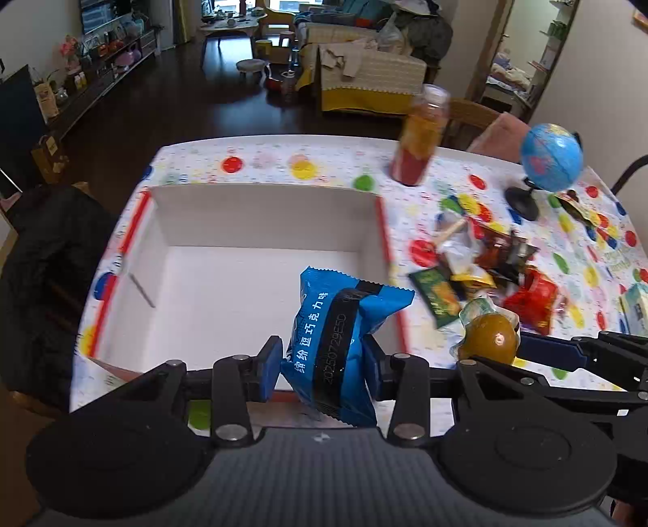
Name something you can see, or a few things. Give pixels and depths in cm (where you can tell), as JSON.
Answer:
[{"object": "dark chair", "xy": [49, 260]}, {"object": "blue snack packet", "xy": [344, 341], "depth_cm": 13.1}, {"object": "white box", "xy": [259, 211], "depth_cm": 35.2}]

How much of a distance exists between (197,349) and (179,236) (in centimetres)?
15.5

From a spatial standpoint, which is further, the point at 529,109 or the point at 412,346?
the point at 529,109

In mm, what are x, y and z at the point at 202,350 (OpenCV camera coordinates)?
(-135, 91, 320)

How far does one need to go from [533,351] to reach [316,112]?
2165 mm

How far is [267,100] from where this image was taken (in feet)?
7.003

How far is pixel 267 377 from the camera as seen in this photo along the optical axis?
10.6cm

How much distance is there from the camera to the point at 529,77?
2.403 metres

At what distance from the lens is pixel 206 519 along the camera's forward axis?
1.34 inches

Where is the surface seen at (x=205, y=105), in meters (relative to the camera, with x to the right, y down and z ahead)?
(-0.917, -1.310, 2.032)

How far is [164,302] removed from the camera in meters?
0.347

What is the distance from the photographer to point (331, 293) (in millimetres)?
145

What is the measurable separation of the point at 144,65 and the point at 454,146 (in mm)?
3788

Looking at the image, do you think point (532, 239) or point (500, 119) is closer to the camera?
point (532, 239)

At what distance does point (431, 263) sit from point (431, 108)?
0.799 ft

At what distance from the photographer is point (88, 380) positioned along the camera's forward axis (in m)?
0.272

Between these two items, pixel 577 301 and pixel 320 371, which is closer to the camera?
pixel 320 371

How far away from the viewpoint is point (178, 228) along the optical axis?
1.197ft
